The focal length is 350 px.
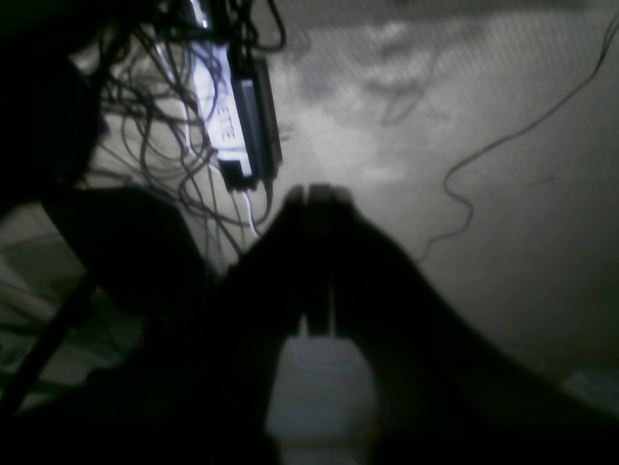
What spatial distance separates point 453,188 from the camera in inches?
28.82

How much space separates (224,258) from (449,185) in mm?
573

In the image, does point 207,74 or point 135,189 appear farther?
point 135,189

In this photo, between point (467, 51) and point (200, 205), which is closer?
point (467, 51)

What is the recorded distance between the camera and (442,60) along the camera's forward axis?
23.29 inches

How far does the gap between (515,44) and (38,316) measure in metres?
1.373

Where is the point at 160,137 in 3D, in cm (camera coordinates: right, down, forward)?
(-30.3, -19.3, 73.6)

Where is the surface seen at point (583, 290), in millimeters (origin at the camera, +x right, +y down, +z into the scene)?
(718, 153, 888)

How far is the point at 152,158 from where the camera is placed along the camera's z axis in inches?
30.17

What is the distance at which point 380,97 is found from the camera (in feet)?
2.080

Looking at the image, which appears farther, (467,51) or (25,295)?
(25,295)

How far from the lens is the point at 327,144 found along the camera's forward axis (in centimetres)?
69.0

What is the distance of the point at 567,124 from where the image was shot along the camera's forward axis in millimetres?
641

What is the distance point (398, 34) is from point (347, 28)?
8.3 centimetres

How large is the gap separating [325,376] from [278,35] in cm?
89.9

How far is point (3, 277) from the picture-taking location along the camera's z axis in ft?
3.216

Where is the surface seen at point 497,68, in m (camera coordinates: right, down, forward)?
(0.325, -0.282, 0.595)

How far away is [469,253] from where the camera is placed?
831 millimetres

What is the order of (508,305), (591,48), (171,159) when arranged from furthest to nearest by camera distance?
1. (508,305)
2. (171,159)
3. (591,48)

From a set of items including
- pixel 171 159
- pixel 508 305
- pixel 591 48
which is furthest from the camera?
pixel 508 305

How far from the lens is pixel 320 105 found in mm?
647

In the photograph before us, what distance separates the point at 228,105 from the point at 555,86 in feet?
1.941

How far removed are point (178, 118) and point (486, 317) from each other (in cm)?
91.8
